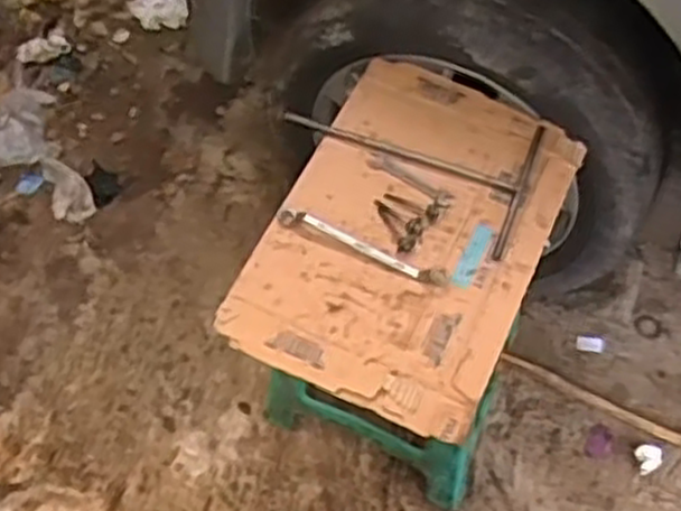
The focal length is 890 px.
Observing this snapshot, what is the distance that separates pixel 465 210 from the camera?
3.295 feet

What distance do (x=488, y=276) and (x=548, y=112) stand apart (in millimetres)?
222

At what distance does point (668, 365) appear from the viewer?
141.3cm

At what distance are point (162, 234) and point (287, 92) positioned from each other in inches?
15.11

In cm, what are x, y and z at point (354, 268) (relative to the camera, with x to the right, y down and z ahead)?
(1.5, 1.4, 96.6)

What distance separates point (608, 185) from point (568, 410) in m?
0.422

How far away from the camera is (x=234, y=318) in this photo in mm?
936

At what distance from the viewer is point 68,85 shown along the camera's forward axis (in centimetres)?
158.9

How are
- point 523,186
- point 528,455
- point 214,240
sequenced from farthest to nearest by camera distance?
point 214,240 > point 528,455 > point 523,186

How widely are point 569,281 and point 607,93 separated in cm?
34.7

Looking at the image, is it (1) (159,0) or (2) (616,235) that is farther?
(1) (159,0)

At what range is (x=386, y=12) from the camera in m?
1.065

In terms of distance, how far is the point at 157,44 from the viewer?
1624mm

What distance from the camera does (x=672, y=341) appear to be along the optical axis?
1436 millimetres

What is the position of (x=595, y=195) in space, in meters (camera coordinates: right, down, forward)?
(0.325, -0.076, 1.128)

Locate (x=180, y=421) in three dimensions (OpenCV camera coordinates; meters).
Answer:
(-0.242, 0.253, 1.352)

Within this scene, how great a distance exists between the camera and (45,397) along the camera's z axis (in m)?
1.337

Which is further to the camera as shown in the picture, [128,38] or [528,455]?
[128,38]

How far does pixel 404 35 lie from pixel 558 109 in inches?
8.19

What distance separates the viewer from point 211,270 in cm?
146.2

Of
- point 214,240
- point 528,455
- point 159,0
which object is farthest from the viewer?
point 159,0

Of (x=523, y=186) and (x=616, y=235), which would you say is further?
(x=616, y=235)

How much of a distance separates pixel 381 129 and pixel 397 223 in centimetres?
12.6
